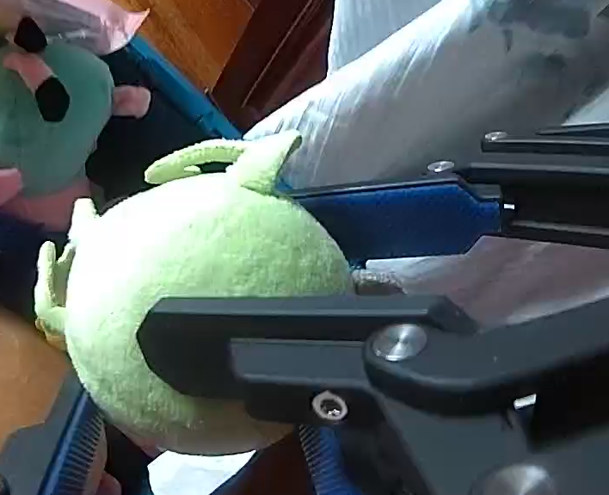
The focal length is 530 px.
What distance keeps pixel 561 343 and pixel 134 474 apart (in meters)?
0.383

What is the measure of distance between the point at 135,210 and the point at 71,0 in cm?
27.1

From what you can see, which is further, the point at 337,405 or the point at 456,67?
the point at 456,67

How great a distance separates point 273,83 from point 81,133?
25.9 cm

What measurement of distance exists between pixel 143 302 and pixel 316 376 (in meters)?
0.040

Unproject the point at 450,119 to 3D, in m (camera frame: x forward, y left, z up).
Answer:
(0.291, -0.086, 0.072)

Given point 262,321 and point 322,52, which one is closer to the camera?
point 262,321

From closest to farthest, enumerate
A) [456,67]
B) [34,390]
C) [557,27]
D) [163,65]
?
[557,27] → [456,67] → [34,390] → [163,65]

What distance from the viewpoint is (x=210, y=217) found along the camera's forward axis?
0.319 ft

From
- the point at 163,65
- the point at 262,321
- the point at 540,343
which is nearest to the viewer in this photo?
the point at 540,343

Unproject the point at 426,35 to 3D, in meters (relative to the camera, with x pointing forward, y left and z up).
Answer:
(0.249, -0.065, 0.105)

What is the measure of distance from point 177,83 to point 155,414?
0.325 metres

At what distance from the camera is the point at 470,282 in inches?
11.96

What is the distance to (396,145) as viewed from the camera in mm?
322

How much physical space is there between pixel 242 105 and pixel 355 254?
1.640ft

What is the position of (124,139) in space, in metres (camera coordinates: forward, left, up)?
(0.404, 0.144, 0.089)

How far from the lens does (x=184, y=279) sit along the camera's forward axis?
94 mm

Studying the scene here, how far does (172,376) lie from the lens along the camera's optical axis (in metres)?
0.090

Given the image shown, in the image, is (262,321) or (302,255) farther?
(302,255)

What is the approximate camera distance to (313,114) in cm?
33.9

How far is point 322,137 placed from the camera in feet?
1.127

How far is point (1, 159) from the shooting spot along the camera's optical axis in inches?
11.98

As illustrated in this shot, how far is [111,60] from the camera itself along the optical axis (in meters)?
0.370
